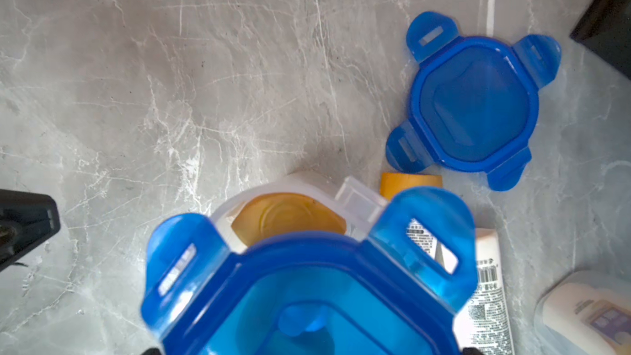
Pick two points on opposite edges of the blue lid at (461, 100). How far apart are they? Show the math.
Real size ≈ 8.5 cm
Edges: (411, 90), (536, 117)
Size in the image = √((536 - 411)² + (117 - 90)²) = 128 px
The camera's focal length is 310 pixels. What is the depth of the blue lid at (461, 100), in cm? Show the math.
Depth = focal length · real size / size in the image = 310 · 8.5 / 128 = 20.6 cm
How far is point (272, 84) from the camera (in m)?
0.223
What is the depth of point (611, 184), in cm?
22.1
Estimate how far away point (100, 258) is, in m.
0.242
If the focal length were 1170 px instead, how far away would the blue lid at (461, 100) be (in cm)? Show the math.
Depth = focal length · real size / size in the image = 1170 · 8.5 / 128 = 77.7 cm
